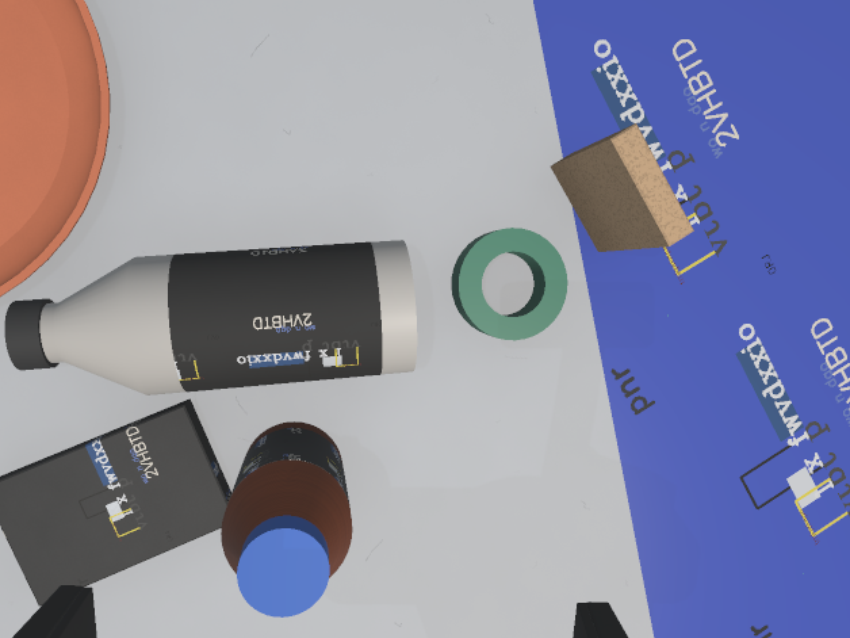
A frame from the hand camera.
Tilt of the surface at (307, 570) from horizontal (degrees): 0
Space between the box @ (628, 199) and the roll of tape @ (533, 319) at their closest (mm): 24
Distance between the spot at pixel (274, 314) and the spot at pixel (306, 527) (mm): 93
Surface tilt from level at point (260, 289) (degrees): 26
